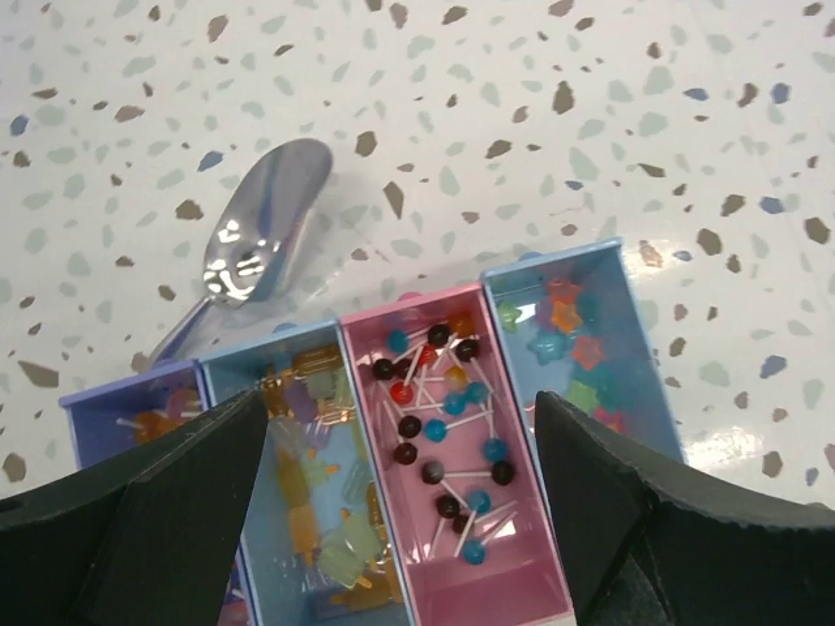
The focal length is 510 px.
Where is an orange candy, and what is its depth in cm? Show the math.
Position in the image: (566, 320)
Opposite edges: (554, 305), (577, 328)
Size in pixels = √((577 − 554)² + (328 − 305)²) = 33 px
Actual size ≈ 2.0 cm
Distance = focal length × actual size ÷ size in pixels = 510 × 2.0 ÷ 33 = 30.9 cm
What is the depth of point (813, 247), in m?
0.33
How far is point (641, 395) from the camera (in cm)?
27.7
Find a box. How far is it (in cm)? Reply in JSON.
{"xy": [517, 587], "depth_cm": 28.5}
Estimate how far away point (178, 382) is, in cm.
27.2
